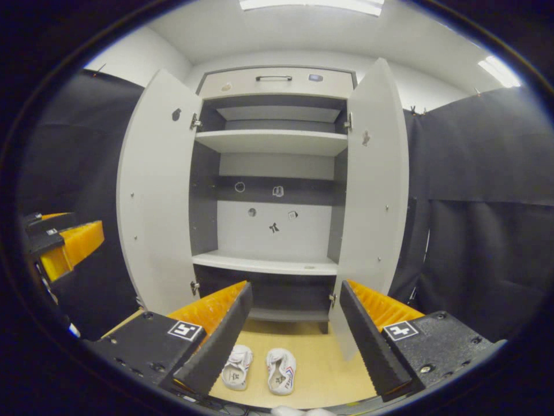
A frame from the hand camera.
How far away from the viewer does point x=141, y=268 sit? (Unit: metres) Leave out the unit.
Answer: 0.295
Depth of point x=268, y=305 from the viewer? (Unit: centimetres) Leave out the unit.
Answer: 58.9
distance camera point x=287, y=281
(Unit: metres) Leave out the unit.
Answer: 0.791
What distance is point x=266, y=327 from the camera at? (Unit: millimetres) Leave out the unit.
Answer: 584
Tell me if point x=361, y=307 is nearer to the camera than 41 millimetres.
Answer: no
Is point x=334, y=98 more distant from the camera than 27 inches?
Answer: no
